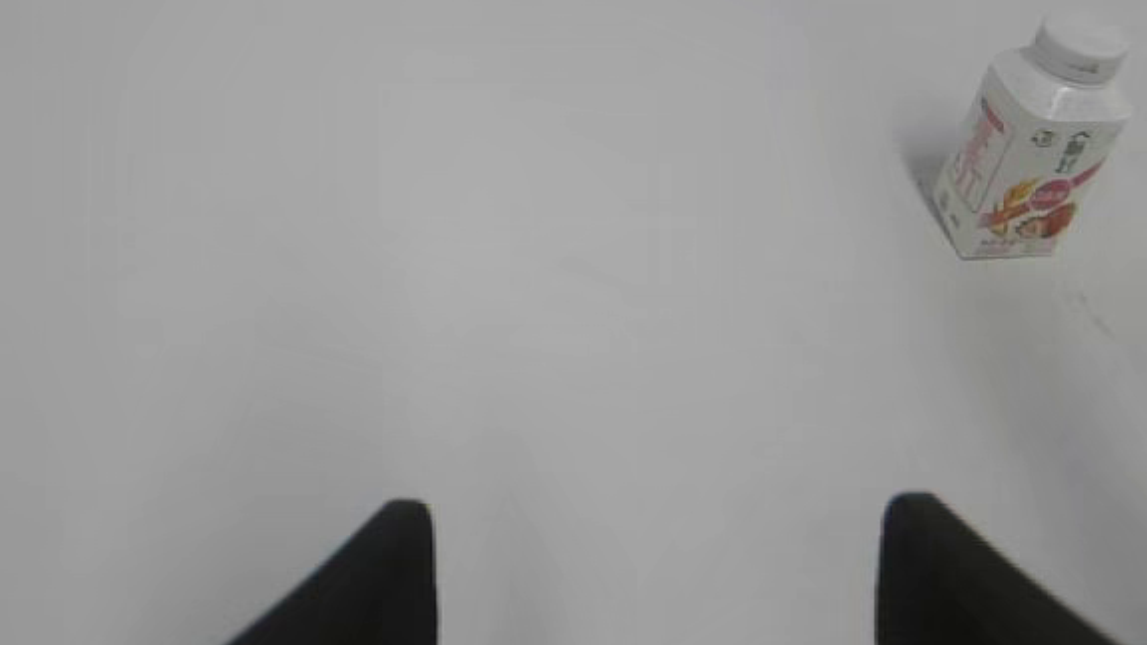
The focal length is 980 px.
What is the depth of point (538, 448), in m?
0.398
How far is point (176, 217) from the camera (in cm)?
47.0
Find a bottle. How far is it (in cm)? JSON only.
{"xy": [1026, 166], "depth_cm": 46.2}
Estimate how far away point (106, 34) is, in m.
0.564
